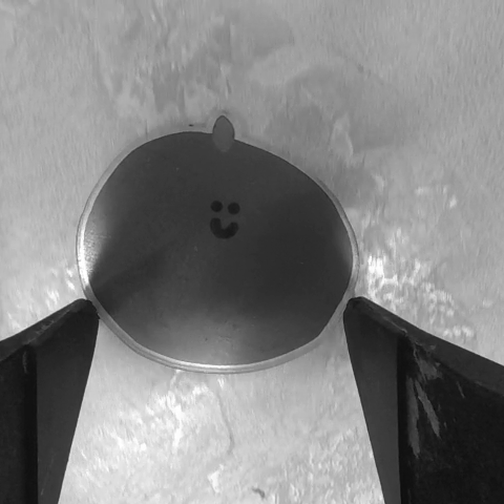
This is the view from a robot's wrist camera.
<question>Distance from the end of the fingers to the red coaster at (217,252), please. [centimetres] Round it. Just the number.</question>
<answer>2</answer>
